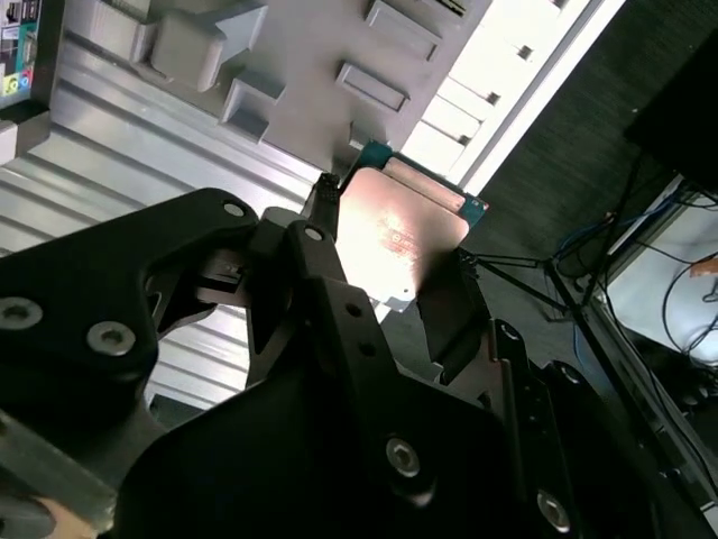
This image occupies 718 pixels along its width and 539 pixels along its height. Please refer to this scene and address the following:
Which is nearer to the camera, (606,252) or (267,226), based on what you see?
(267,226)

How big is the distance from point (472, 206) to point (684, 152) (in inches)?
47.16

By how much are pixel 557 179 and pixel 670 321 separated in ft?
2.00

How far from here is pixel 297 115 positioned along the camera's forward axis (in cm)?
36.4

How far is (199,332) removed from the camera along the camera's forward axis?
510 millimetres

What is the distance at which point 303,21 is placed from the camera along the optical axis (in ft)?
1.07

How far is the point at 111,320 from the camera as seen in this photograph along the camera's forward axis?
0.07m

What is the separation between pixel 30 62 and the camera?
0.32 m

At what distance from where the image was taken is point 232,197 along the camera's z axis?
0.354 feet

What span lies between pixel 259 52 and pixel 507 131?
0.691 feet

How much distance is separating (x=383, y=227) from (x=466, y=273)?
0.03 metres

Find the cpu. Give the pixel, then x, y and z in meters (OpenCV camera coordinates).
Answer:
(398,230), at (0.014, -0.012, 0.145)

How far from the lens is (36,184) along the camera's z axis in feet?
1.34

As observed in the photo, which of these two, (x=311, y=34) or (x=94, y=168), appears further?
(x=94, y=168)

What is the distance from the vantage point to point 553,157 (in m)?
1.25

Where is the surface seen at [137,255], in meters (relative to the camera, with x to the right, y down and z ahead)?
(-0.039, -0.002, 0.078)

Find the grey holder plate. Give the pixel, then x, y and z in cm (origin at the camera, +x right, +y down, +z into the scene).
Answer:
(291, 57), at (-5.1, -16.0, 33.9)

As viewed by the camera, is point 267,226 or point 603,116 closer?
point 267,226

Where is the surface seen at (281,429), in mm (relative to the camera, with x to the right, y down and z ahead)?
(-11, 24, 66)
